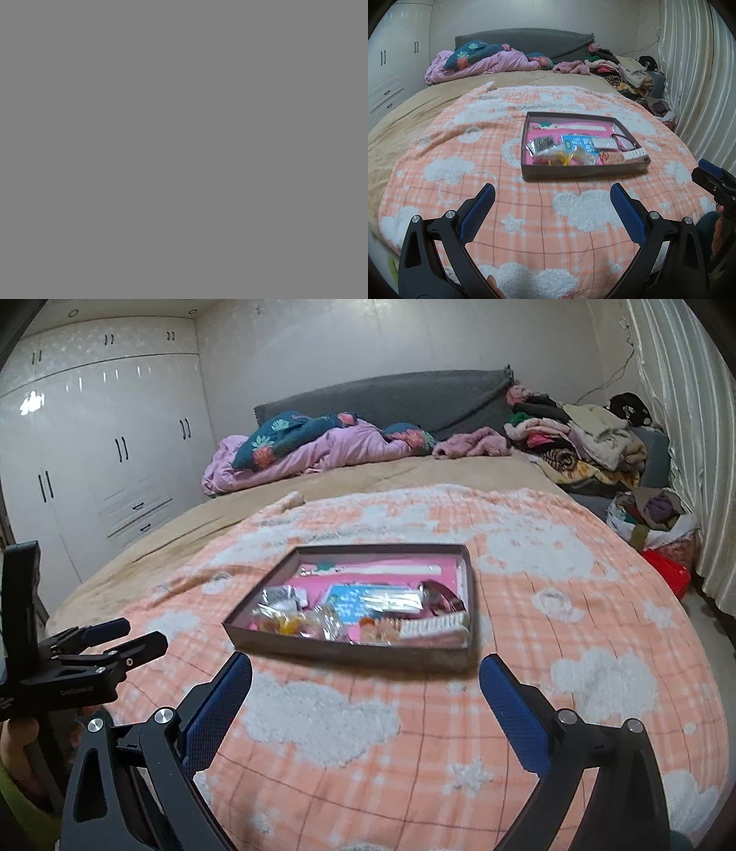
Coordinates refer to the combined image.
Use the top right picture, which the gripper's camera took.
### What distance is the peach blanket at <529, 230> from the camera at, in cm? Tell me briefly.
The camera is separated from the peach blanket at <529, 230> by 19.0 centimeters.

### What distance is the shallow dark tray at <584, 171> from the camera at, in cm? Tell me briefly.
The camera is separated from the shallow dark tray at <584, 171> by 26.7 centimeters.

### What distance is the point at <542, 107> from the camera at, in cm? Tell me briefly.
The camera is separated from the point at <542, 107> by 53.8 centimeters.

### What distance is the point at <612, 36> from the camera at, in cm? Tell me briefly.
The camera is separated from the point at <612, 36> by 162.5 centimeters.

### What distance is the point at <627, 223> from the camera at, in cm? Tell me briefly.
The camera is separated from the point at <627, 223> by 7.5 centimeters.

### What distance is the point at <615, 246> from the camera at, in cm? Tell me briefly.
The camera is separated from the point at <615, 246> by 17.2 centimeters.

